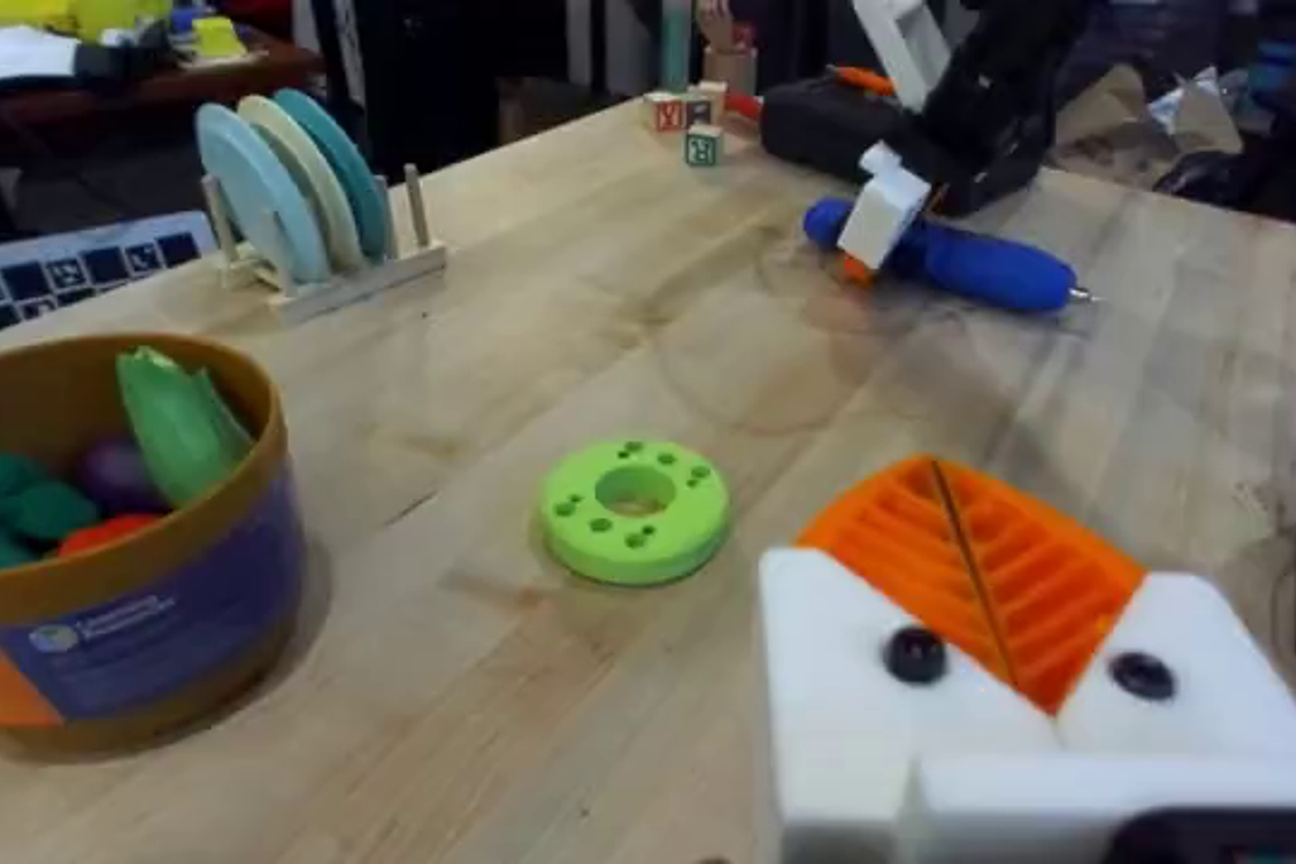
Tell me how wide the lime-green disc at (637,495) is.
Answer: 8.5 centimetres.
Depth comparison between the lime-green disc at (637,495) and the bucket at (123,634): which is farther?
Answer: The lime-green disc.
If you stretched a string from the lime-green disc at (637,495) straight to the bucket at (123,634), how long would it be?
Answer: 21.3 centimetres.
